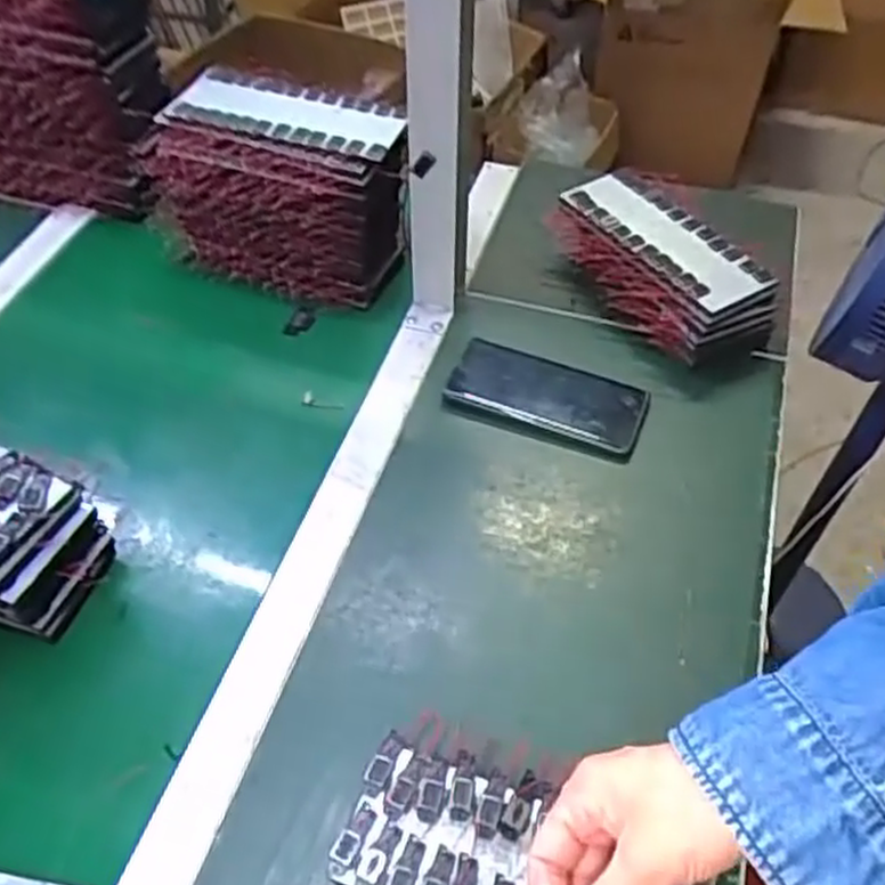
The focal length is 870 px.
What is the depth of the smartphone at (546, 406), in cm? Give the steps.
Opposite edges: (455, 366), (640, 430)
True span across the line of sight ≈ 16.5 cm
Apparent span = sqrt((640 - 455)^2 + (430 - 366)^2) = 196 px
Distance from the camera = focal length * true span / apparent span = 870 * 16.5 / 196 = 73.2 cm
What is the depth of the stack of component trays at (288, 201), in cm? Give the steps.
Opposite edges: (140, 160), (406, 160)
True span across the line of sight ≈ 24.4 cm
Apparent span = 406 - 140 = 266 px
Distance from the camera = focal length * true span / apparent span = 870 * 24.4 / 266 = 79.8 cm
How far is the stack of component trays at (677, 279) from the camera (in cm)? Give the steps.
Opposite edges: (564, 190), (757, 346)
True span across the line of sight ≈ 22.8 cm
Apparent span = sqrt((757 - 564)^2 + (346 - 190)^2) = 248 px
Distance from the camera = focal length * true span / apparent span = 870 * 22.8 / 248 = 80.0 cm
